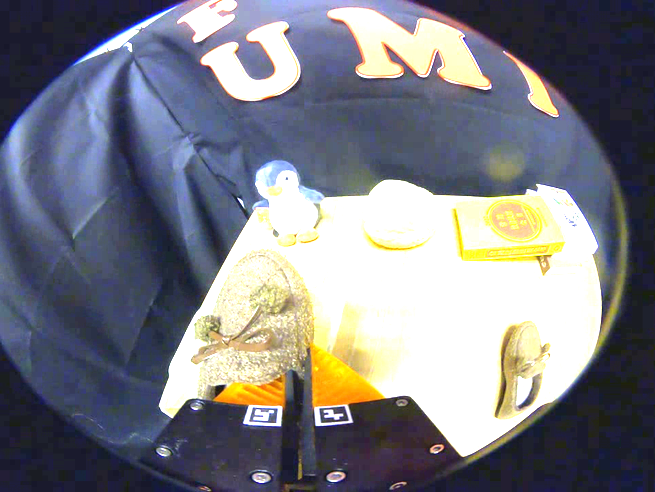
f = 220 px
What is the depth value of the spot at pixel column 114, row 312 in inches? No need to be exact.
18 inches
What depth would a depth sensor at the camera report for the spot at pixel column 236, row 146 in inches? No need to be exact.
28 inches
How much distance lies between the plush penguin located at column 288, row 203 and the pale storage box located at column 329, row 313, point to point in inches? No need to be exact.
14 inches
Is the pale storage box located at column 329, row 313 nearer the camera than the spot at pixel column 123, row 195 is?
yep
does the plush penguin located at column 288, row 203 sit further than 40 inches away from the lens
nope
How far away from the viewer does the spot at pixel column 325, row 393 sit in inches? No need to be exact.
3 inches
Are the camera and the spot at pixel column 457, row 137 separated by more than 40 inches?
nope
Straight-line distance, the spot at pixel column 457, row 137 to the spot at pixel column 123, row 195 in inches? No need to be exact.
42 inches
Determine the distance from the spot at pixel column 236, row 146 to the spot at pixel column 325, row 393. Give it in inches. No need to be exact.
35 inches
